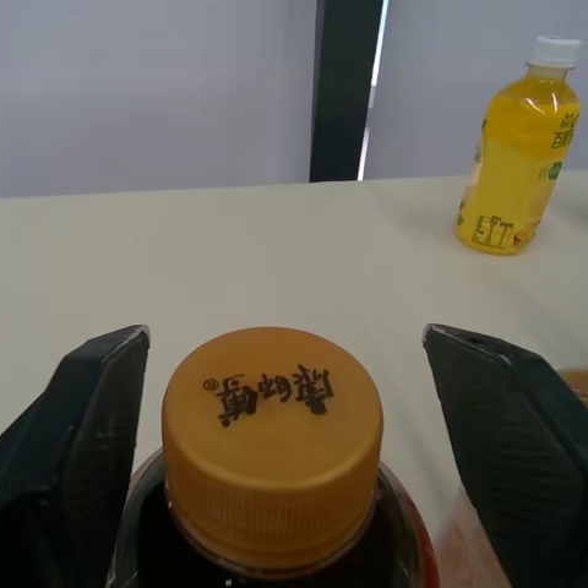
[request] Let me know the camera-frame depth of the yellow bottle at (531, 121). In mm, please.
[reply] About 342 millimetres from the camera.
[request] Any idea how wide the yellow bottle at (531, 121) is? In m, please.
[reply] The yellow bottle at (531, 121): about 0.060 metres.
